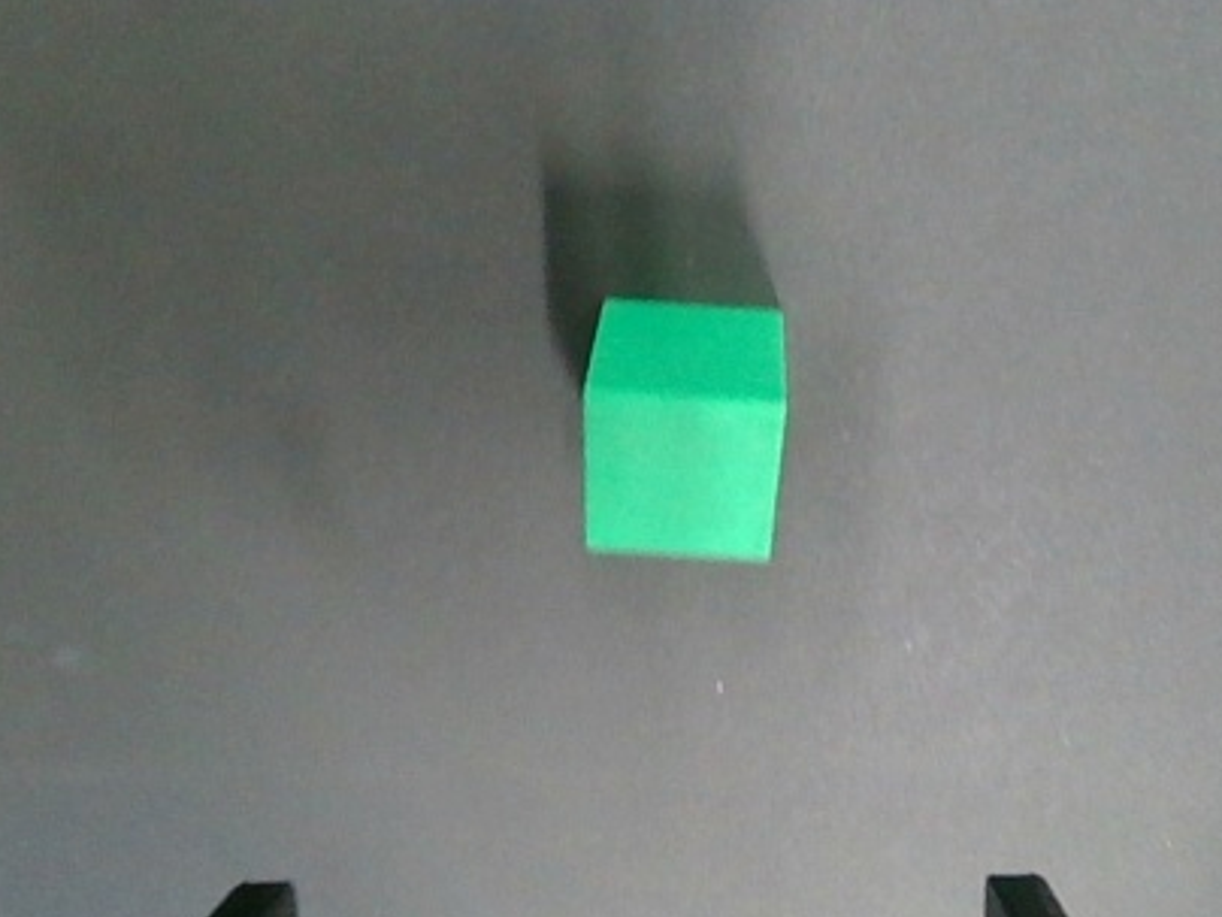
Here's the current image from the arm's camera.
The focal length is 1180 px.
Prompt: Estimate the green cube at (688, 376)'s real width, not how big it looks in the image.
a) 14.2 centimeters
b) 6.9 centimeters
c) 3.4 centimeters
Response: c

